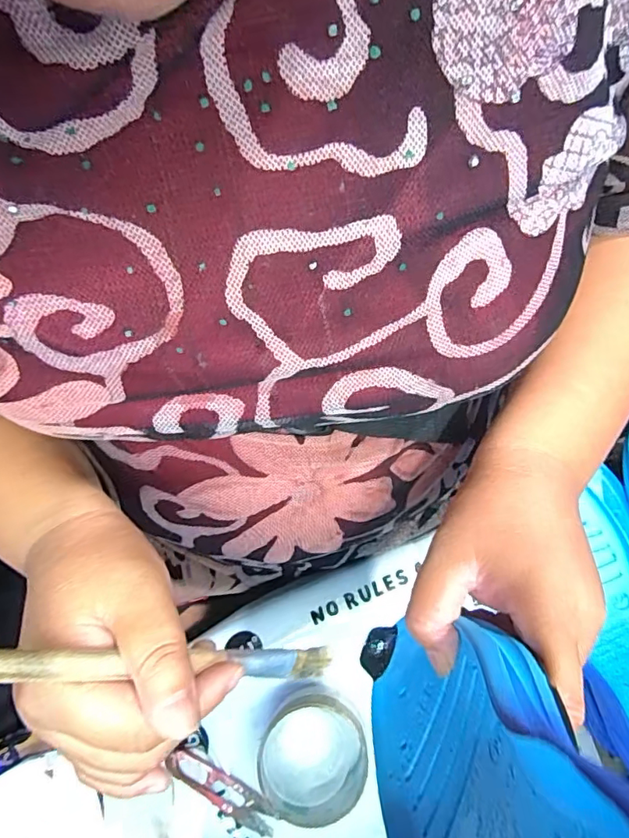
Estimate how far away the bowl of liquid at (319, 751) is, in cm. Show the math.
Edges: (312, 691), (312, 828)
Real span ≈ 10.9 cm
Span in pixels = 828 - 691 = 137 px
Focal length ≈ 510 px
Depth = focal length * real span / span in pixels = 510 * 10.9 / 137 = 40.6 cm
